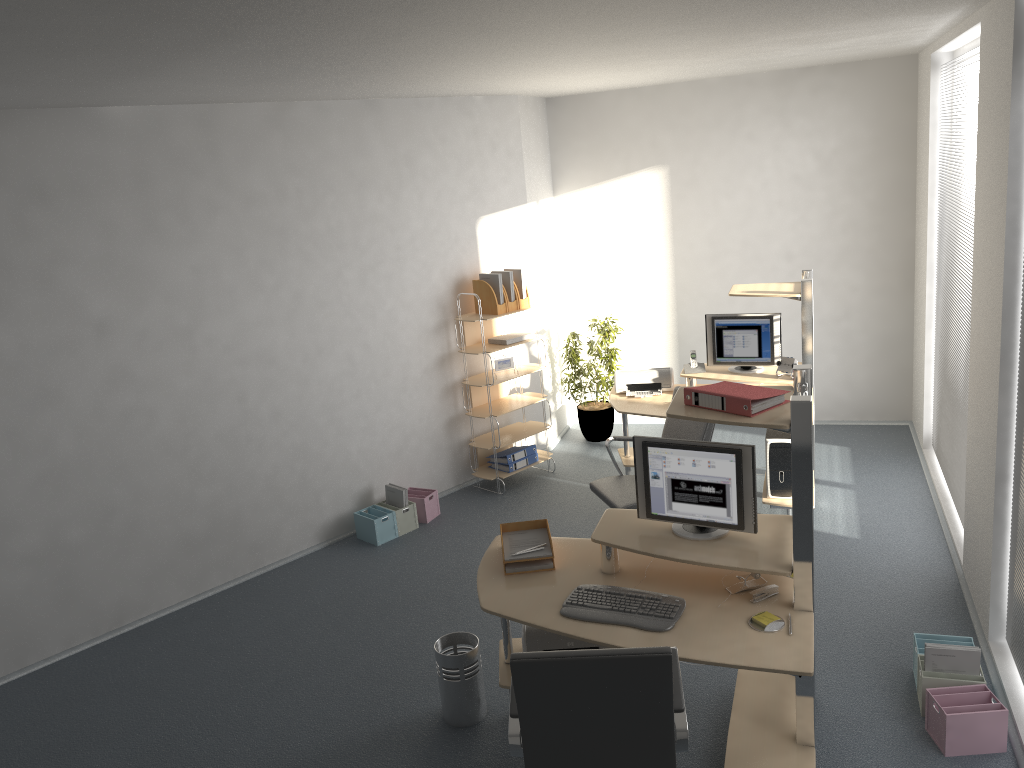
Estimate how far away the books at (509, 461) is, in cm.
711.3
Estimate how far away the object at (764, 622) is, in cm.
331.6
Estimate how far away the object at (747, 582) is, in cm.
358.9
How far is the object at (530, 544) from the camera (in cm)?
403.6
